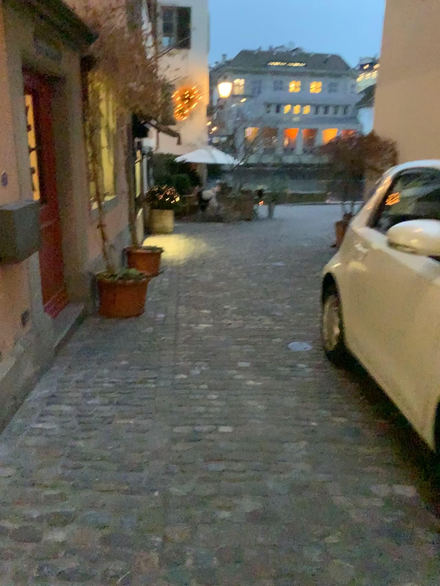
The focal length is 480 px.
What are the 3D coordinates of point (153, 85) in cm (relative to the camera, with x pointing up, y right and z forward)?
(196, -64, 469)

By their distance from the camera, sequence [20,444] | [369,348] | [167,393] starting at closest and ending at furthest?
[20,444] → [369,348] → [167,393]

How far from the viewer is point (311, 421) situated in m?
2.68

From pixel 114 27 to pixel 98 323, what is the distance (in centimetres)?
243

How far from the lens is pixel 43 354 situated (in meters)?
3.24

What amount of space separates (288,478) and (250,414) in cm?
61

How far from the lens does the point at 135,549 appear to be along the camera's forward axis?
1727 mm

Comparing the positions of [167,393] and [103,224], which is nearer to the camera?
[167,393]

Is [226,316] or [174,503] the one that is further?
[226,316]

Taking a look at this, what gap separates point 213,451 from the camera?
234 centimetres

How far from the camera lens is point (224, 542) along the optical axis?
1.76 metres

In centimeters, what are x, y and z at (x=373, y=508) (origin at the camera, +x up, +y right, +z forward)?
(-91, 63, 198)

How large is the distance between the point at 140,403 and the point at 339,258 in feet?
5.53

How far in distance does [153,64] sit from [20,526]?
3.94 meters

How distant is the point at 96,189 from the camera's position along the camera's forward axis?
4609 mm

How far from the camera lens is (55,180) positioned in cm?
403

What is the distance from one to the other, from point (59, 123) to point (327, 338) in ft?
9.07

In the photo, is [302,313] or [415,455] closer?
[415,455]

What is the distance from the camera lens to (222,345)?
3801mm

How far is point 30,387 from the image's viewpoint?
9.43 feet

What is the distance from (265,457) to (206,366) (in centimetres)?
115

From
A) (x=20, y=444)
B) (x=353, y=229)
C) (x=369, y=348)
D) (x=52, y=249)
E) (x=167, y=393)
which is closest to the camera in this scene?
(x=20, y=444)

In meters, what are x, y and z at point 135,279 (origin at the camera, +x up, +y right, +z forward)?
(0.07, -0.84, 4.84)
